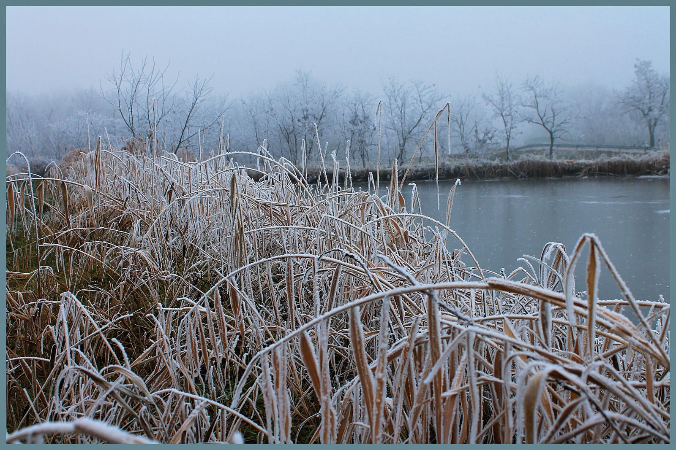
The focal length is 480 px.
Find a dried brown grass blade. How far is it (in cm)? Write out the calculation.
Pixel: (361, 362)
Opposite edges: (352, 308), (374, 438)
Size in pixels = √((374 − 352)² + (438 − 308)²) = 132 px
Actual size ≈ 35.0 cm
Distance = focal length × actual size / size in pixels = 480 × 35.0 / 132 = 127.3 cm
